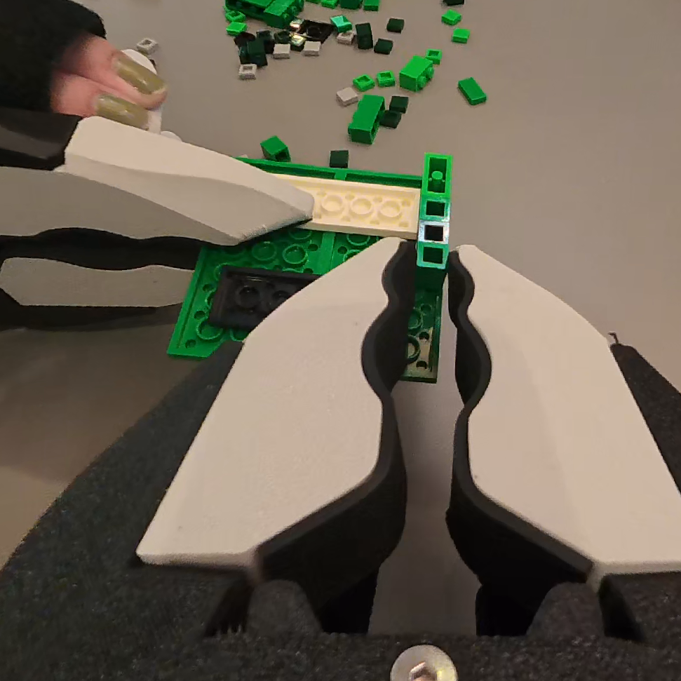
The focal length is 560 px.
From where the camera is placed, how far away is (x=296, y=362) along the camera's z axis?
9.3cm

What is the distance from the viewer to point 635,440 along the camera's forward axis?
0.240 feet

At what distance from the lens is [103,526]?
0.07m

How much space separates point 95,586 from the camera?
0.222ft

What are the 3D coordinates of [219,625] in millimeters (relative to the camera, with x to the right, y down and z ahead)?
(-11, 29, 64)

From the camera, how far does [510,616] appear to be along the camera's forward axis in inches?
6.01

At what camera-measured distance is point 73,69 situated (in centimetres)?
14.7

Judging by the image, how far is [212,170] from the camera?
13.8 centimetres

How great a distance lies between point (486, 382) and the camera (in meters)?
0.09

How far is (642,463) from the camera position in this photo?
0.230 ft
